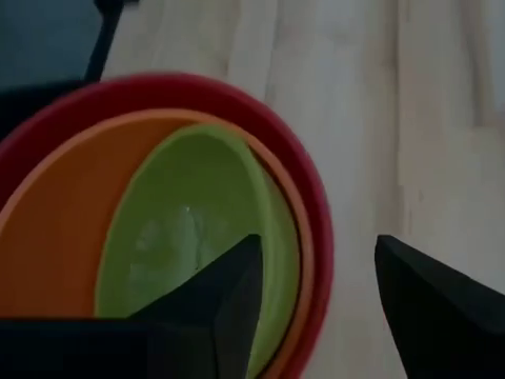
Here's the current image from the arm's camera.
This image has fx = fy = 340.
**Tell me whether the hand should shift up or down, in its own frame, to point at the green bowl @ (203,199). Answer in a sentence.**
It's down in the gripper's frame.

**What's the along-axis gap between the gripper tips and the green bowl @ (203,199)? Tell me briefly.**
151 mm along the approach axis.

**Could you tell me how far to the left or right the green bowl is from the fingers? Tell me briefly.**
73 mm to the left, more or less.

